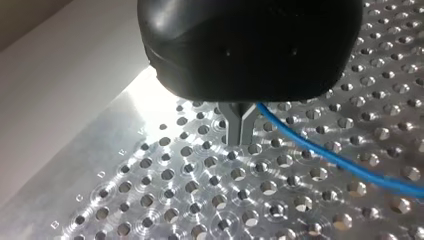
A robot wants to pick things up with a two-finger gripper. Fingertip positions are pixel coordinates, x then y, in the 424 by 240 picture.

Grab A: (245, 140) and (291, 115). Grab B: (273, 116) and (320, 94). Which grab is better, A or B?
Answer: A

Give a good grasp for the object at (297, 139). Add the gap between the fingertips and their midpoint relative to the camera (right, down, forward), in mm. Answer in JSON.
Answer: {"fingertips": [[263, 151], [276, 106]], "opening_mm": 36, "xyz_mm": [33, -1, 185]}

